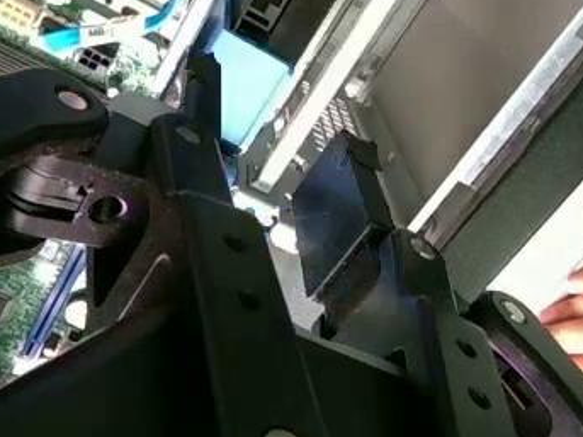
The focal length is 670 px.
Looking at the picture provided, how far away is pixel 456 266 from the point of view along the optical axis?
184 millimetres

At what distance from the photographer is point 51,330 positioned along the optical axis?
38.4cm

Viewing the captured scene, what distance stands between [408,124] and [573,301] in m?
0.204

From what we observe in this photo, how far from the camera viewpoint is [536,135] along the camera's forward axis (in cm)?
16.6

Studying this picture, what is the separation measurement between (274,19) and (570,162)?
81 mm

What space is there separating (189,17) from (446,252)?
0.299 feet

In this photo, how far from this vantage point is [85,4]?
29.3 cm

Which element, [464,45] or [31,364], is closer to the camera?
[464,45]

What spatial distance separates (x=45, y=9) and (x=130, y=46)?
0.041 meters

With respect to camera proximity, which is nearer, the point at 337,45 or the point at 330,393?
the point at 330,393

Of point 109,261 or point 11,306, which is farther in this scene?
point 11,306

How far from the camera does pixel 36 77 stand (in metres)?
0.102

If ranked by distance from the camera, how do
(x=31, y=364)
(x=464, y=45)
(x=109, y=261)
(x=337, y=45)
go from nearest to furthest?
(x=109, y=261) < (x=337, y=45) < (x=464, y=45) < (x=31, y=364)

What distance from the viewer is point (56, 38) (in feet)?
0.830

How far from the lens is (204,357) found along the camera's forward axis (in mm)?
73

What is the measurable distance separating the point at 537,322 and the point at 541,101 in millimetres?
65

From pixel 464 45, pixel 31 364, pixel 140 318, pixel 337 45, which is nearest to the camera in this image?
pixel 140 318

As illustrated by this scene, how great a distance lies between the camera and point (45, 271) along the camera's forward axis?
1.192ft

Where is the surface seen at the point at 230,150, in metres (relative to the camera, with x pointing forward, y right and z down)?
(0.181, -0.017, -0.018)

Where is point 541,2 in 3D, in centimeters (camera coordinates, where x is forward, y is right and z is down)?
(20.7, 7.6, -6.6)

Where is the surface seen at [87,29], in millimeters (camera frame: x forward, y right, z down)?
(249, -78, -72)

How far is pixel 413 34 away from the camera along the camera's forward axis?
310mm
